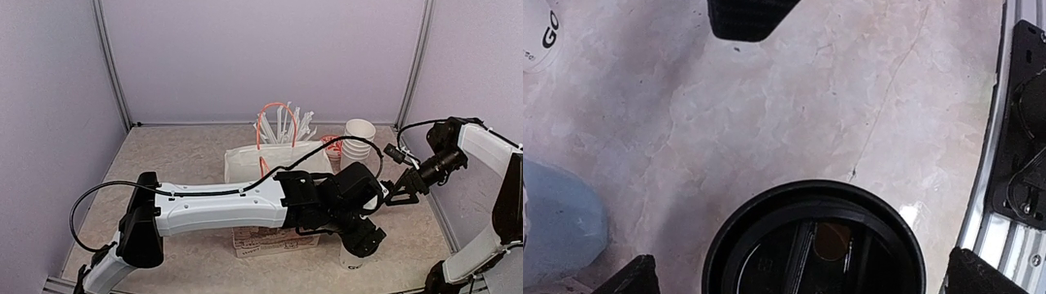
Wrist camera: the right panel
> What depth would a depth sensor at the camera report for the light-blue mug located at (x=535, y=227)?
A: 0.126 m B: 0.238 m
A
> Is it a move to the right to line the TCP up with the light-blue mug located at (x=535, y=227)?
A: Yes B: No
B
